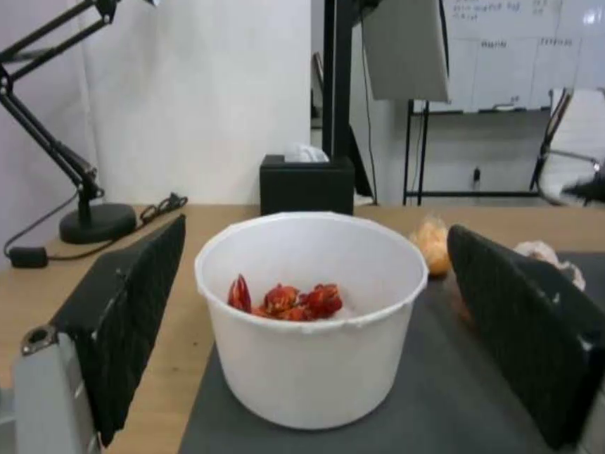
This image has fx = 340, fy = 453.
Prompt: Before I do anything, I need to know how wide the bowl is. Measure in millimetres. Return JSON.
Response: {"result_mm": 190}

